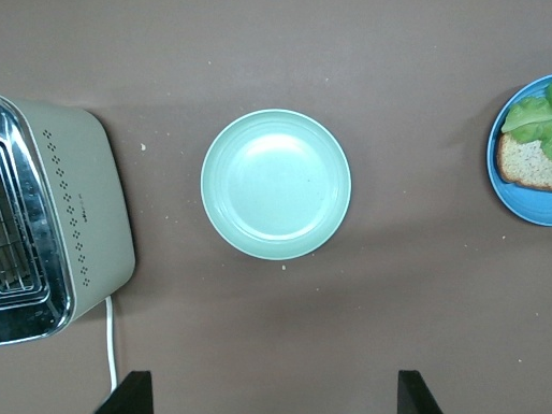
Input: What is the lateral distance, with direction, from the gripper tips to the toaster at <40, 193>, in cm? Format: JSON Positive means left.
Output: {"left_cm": 24.2}
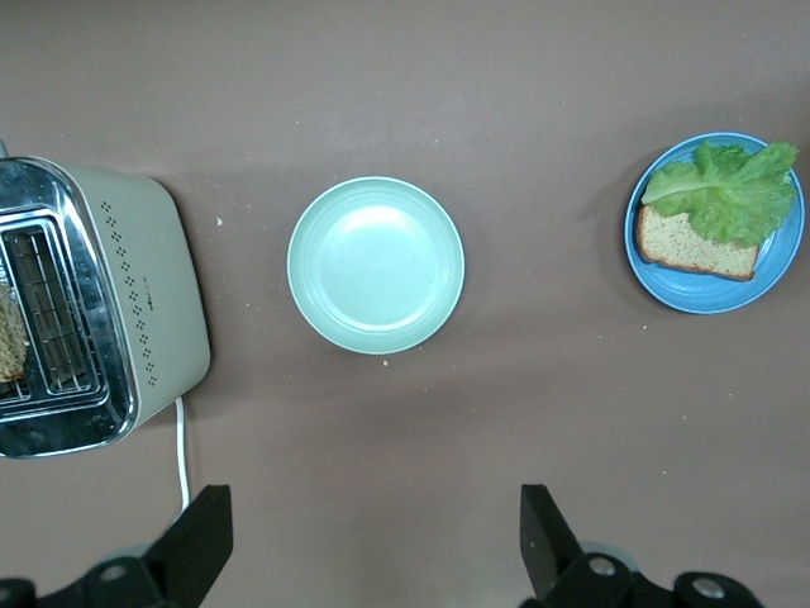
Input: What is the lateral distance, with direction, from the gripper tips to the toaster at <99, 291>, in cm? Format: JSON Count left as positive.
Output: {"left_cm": 24.3}
